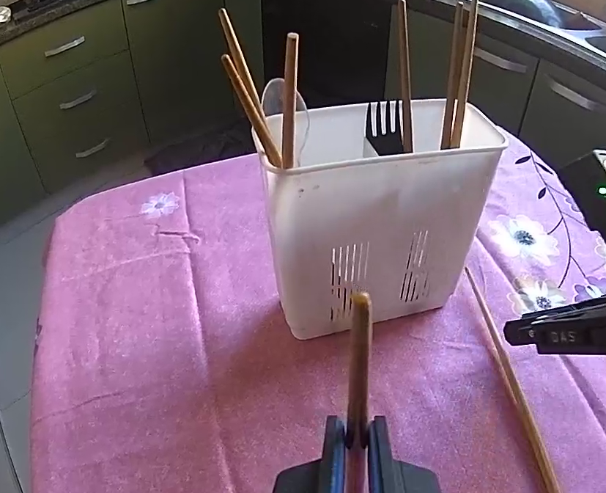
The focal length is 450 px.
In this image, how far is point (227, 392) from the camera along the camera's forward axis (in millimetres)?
308

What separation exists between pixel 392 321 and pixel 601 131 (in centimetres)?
63.1

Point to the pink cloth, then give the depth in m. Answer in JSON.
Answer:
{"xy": [153, 340], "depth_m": 0.344}

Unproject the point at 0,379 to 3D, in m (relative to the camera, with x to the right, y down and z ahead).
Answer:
(-0.954, 0.359, 1.126)

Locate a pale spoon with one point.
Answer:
[275, 97]

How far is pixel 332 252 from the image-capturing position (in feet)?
0.90

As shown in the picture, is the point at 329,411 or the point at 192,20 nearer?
the point at 329,411

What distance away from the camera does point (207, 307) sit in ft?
1.19

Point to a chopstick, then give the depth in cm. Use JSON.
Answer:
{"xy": [358, 354], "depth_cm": 12.5}

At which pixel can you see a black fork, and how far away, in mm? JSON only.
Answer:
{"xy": [384, 123], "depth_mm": 286}

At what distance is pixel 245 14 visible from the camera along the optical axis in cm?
152.3

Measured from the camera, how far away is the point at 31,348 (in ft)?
3.96

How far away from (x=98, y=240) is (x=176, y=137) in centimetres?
154.7

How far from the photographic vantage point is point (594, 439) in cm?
25.9

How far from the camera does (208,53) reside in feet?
5.61

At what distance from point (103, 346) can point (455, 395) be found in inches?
11.02

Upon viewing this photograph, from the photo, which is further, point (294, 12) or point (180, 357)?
point (294, 12)

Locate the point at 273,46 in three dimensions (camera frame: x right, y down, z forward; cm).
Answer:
(-11.6, -70.6, 147.9)

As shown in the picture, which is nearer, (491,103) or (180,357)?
(180,357)

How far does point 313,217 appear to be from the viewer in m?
0.25

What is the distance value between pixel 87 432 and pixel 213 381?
10.6cm

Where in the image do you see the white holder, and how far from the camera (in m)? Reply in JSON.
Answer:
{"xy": [380, 229], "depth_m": 0.269}
